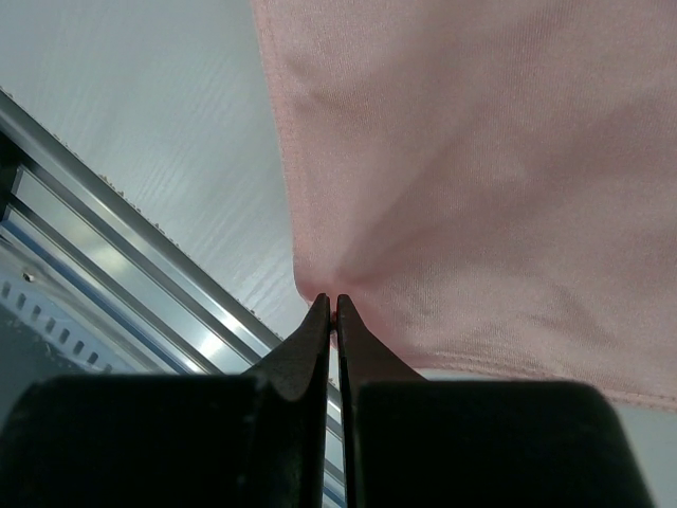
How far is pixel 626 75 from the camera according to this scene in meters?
0.111

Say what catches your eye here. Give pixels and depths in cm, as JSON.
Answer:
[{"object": "metal rail", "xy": [85, 242], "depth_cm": 21.2}]

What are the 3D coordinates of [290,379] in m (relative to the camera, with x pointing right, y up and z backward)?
(-0.009, -0.023, -0.075)

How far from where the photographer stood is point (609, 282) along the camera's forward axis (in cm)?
13.6

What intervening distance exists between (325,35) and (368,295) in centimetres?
9.5

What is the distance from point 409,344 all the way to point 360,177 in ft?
0.230

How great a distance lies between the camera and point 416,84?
0.128m

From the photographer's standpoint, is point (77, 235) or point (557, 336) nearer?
point (557, 336)

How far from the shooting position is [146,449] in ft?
0.098

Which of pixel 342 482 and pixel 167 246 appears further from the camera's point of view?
pixel 167 246

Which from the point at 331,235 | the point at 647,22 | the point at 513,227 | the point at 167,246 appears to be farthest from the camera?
the point at 167,246

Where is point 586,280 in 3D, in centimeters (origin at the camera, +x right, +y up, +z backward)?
(8.3, -0.9, -13.8)

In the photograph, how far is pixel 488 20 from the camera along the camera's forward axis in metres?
0.114

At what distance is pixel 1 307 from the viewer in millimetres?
261

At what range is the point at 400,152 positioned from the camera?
0.456 feet

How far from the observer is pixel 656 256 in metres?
0.129

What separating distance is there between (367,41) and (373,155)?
0.035m

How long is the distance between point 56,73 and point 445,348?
0.195m
